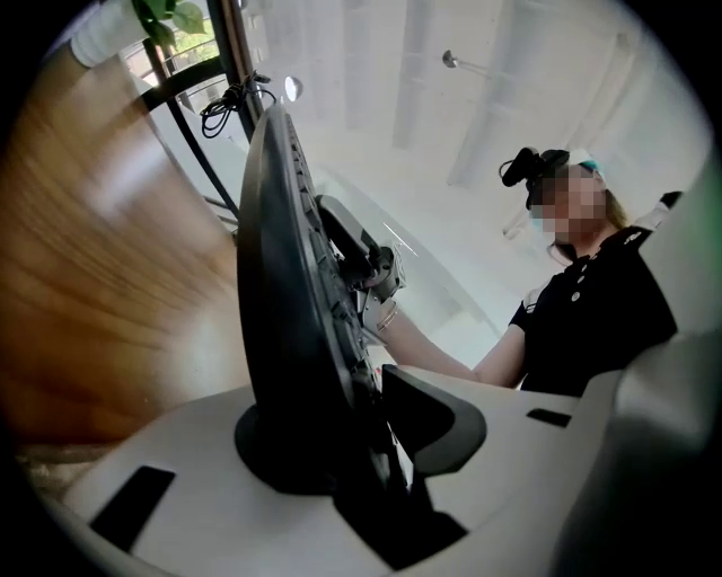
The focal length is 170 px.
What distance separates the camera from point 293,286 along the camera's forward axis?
0.076 m

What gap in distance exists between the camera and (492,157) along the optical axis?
1699 millimetres

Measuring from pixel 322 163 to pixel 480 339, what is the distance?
3.703m

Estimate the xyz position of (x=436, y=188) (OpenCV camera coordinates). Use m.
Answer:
(1.205, -1.531, 2.360)

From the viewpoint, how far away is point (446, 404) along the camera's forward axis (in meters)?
0.059

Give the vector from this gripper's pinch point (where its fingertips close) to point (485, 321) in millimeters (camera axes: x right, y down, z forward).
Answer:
(1398, 353, 1528)

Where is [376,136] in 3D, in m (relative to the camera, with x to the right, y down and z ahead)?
(0.354, -3.179, 2.962)

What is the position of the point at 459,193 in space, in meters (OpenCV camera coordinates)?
(1.600, -1.480, 2.316)

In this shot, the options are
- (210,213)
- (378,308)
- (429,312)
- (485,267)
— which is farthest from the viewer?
(429,312)

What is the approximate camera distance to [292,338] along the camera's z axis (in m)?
0.070

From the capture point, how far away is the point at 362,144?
2906mm

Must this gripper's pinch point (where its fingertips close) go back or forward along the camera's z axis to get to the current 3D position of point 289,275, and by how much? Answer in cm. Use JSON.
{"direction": "back", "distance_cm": 3.3}

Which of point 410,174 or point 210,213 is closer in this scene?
point 210,213

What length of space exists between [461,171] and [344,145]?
7.628 ft

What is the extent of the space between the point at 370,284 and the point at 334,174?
3191mm

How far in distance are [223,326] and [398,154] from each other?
3.662 metres

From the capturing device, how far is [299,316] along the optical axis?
7.3 centimetres

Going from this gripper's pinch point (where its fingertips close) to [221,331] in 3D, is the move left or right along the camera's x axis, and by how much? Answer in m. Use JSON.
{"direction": "left", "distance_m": 0.228}

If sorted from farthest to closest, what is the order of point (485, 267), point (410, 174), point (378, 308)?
point (410, 174) > point (485, 267) > point (378, 308)

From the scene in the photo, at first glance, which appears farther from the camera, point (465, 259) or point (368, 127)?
point (368, 127)

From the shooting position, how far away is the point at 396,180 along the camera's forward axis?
8.023 feet

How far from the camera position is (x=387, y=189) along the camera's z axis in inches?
93.41

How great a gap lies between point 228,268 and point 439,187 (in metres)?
2.979

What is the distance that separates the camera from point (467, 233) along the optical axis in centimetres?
203.3

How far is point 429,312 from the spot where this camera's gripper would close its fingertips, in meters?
3.622

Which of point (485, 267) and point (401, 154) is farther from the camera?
point (401, 154)

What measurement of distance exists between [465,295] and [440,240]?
0.751 meters
